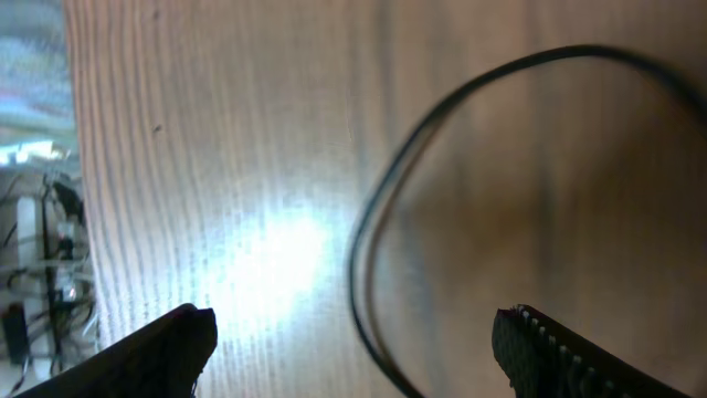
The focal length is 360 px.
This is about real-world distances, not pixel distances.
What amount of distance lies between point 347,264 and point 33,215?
1.452m

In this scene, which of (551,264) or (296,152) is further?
(296,152)

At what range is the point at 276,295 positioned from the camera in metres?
0.198

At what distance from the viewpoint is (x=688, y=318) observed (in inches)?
6.24

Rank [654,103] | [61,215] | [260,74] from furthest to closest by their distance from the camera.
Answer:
1. [61,215]
2. [260,74]
3. [654,103]

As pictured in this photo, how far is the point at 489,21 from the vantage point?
0.553 ft

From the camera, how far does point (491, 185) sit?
0.172 metres

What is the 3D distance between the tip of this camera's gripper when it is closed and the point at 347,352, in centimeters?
10.7

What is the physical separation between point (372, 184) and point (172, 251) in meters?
0.125

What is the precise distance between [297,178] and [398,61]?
79 millimetres

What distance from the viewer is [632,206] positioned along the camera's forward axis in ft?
0.527

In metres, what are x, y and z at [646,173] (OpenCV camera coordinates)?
(0.130, -0.012, 0.159)

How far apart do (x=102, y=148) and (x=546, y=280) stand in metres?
0.258

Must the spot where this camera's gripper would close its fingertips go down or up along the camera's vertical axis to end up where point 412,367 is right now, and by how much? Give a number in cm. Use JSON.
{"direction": "down", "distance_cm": 5.3}

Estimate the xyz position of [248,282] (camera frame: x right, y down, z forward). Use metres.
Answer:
(-0.060, 0.046, 0.200)

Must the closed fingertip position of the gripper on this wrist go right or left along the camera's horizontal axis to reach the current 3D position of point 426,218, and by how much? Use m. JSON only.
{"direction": "right", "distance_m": 0.036}

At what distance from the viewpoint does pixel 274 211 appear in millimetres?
195

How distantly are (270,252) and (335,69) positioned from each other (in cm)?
10.4

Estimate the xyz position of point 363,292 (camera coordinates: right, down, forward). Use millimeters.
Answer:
(4, 49, 188)

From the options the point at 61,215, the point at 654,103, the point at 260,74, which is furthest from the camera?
the point at 61,215

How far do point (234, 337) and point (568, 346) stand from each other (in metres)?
0.180

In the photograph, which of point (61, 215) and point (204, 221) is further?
point (61, 215)

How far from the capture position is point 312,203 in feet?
0.625

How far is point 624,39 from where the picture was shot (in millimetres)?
158

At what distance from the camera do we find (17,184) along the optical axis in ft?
3.850

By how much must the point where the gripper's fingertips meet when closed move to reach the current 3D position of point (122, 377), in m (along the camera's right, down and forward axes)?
(-0.042, -0.001, -0.030)

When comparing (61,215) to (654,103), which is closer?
(654,103)
